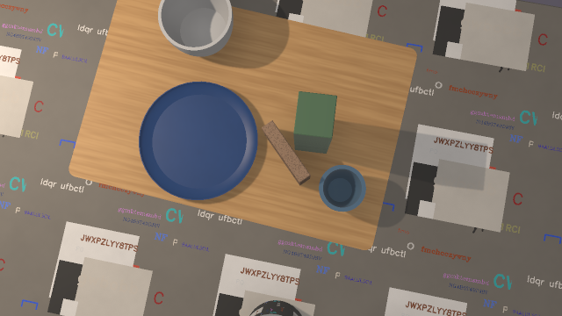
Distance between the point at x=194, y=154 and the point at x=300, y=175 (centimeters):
15 cm
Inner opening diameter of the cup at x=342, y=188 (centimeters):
5 cm
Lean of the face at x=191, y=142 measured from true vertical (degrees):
90 deg
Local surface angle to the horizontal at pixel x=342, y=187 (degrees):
0 deg
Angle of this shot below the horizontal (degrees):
84 deg
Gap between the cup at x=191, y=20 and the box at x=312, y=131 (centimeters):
12 cm
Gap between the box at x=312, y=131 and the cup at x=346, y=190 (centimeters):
2 cm
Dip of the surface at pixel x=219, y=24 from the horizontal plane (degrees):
1 deg
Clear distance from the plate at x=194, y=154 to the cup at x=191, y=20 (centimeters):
3 cm
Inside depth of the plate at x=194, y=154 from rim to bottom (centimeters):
1 cm
